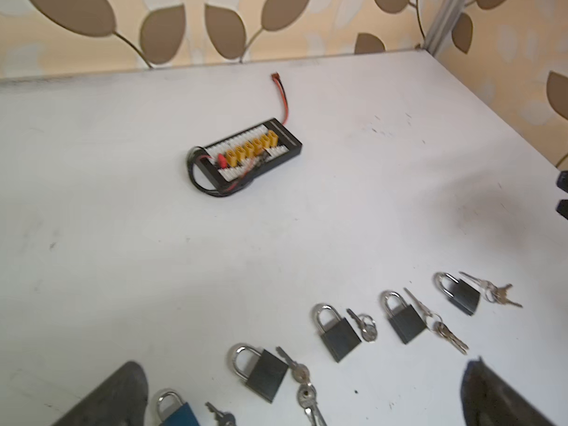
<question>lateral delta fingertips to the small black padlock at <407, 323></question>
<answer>11.3 cm to the right</answer>
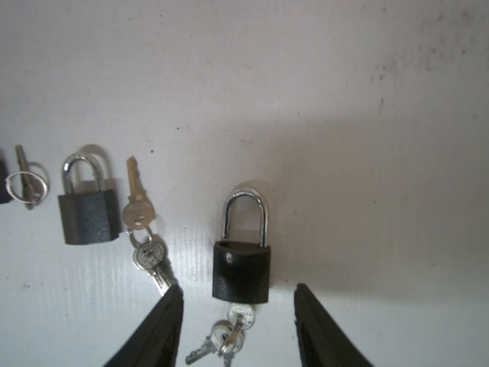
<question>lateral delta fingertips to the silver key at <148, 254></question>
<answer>5.4 cm to the left</answer>
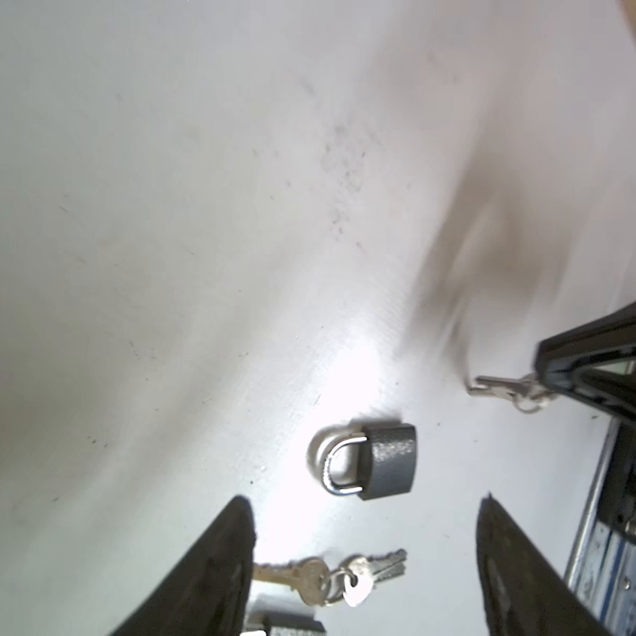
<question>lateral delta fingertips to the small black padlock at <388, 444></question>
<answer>1.1 cm to the right</answer>
